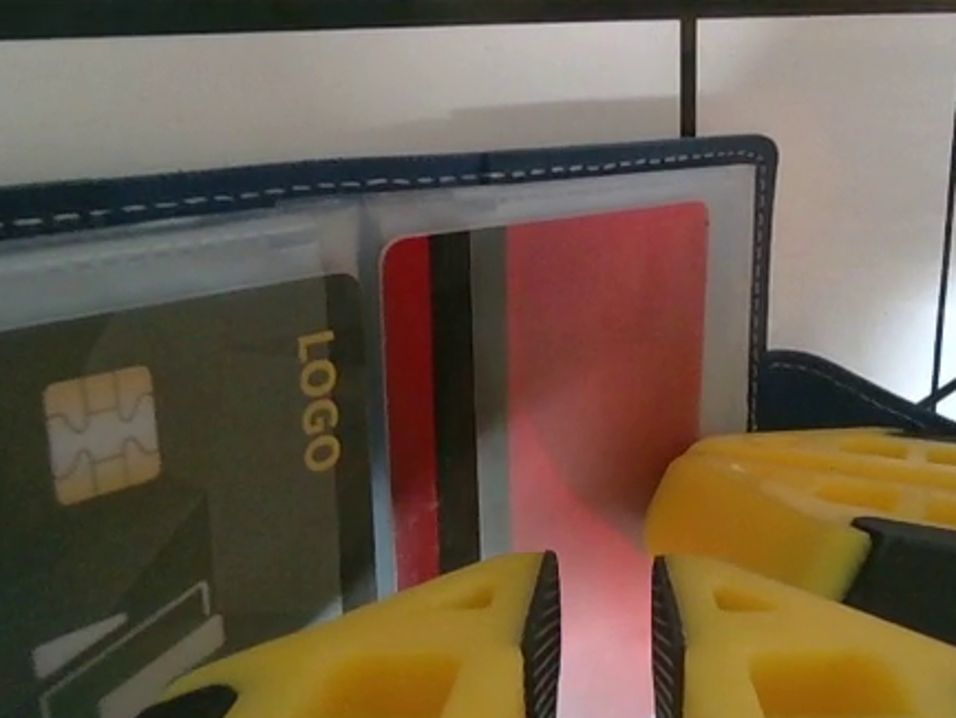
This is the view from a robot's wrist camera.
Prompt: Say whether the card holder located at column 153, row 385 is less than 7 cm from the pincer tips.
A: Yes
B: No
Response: A

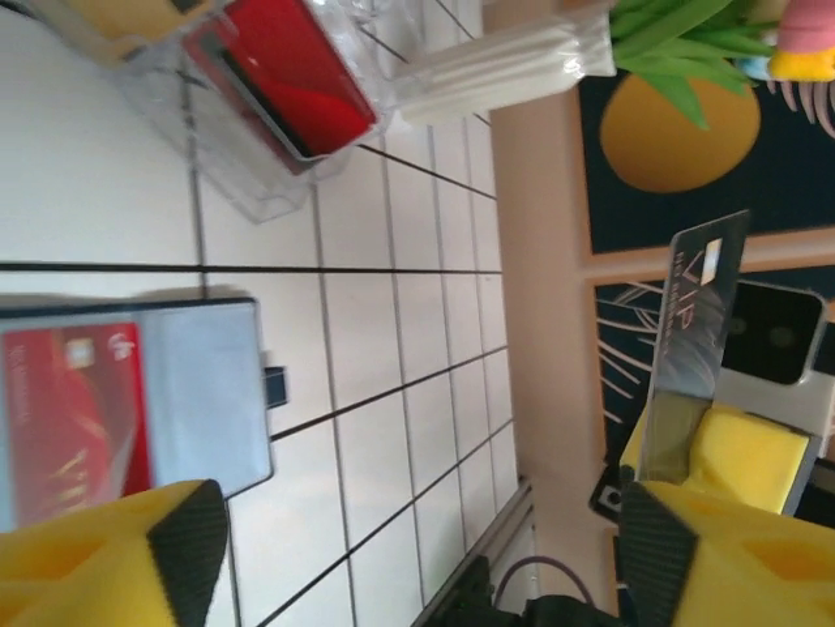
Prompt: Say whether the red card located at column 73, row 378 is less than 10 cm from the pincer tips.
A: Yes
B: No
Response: B

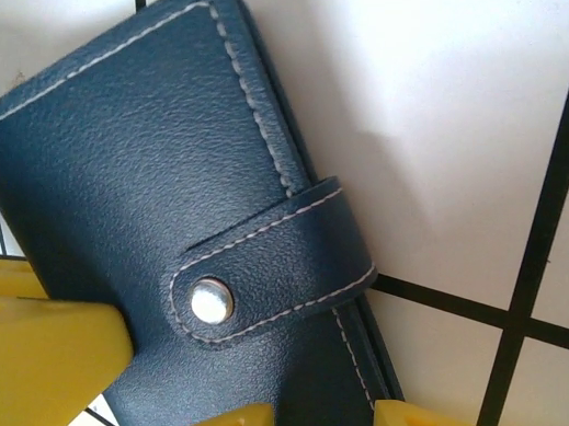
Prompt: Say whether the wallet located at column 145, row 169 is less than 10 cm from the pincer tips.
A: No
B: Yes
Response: B

